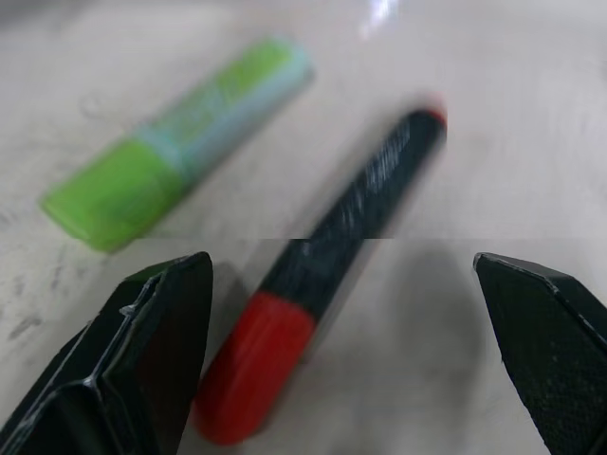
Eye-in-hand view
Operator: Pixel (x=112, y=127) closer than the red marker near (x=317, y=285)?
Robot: No
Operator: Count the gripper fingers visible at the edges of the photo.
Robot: Two
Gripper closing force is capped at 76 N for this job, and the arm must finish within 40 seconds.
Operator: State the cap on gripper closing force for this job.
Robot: 76 N
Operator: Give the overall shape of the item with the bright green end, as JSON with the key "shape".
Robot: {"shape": "cylinder"}
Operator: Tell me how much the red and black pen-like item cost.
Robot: Can't tell from the photo
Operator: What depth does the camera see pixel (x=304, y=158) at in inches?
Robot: 5.1
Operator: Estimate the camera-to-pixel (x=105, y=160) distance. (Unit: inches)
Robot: 4.4
